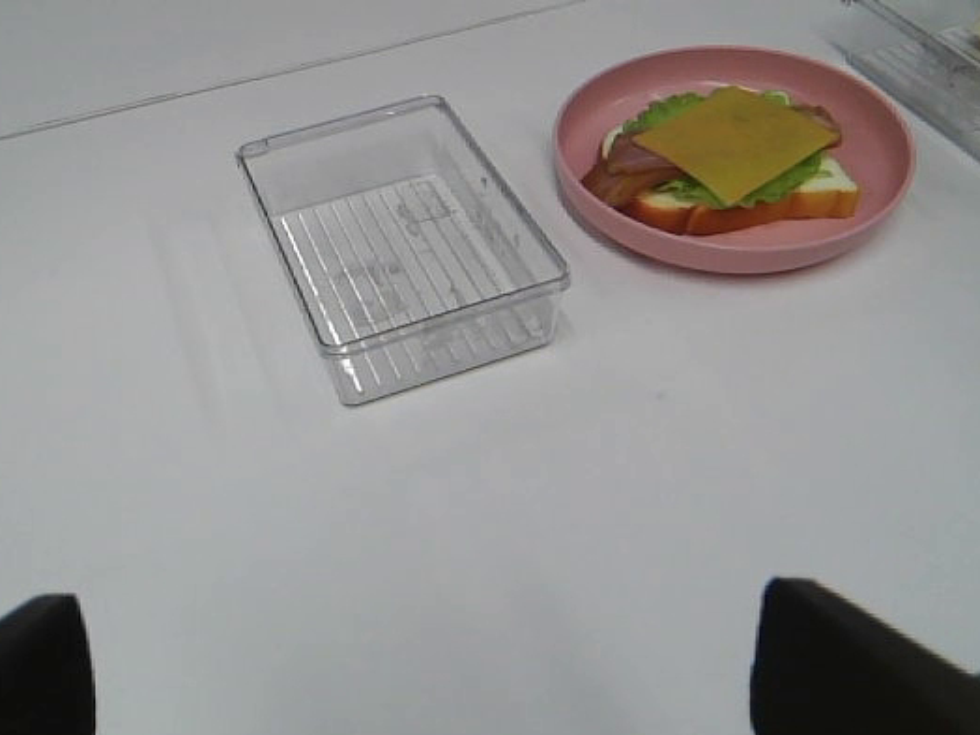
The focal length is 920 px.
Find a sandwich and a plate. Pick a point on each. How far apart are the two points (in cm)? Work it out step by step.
Sandwich: at (726, 159), depth ≈ 53.6 cm
Plate: at (876, 150), depth ≈ 56.2 cm
Difference across the image ≈ 9.9 cm
Depth difference = 56.2 - 53.6 = 2.6 cm
Distance = √(difference across the image² + depth difference²) = √(9.9² + 2.6²) = 10.2 cm
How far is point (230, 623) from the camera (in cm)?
39.7
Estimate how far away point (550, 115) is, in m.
0.642
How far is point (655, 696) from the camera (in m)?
0.366
